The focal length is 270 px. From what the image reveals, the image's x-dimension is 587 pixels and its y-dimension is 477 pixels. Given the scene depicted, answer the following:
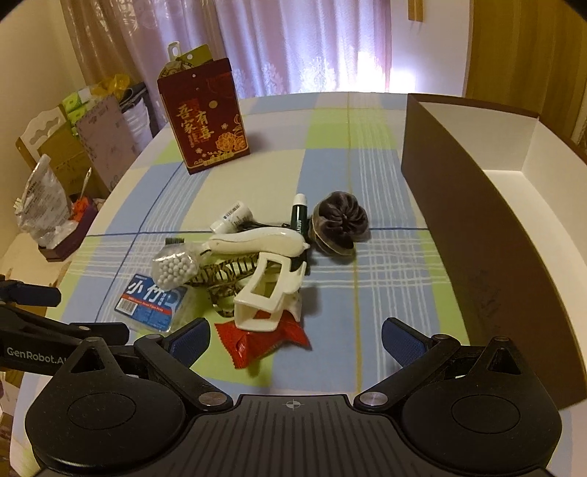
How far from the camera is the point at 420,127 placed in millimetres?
257

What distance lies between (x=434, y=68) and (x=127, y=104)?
153.9cm

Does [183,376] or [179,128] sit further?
[179,128]

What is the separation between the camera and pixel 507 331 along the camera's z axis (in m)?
0.142

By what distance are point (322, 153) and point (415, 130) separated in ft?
0.535

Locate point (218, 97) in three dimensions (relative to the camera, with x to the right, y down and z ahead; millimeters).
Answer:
(-104, -220, 331)

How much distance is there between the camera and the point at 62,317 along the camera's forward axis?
266 millimetres

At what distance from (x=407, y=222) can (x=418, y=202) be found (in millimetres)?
37

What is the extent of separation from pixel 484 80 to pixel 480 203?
0.622 metres

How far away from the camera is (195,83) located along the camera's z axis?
30.3 cm

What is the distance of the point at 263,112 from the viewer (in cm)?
53.7

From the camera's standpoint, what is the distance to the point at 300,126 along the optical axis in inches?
18.65

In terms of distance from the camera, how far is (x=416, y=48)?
961 mm

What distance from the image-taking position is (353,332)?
0.746 ft

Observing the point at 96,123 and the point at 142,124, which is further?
the point at 142,124

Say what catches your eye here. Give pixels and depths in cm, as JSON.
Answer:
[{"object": "red packet", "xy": [262, 339], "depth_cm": 21.0}, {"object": "open brown box", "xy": [477, 206], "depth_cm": 17.6}]

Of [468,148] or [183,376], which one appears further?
[468,148]

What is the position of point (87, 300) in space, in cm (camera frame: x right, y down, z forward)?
(-26.5, 5.9, 28.1)
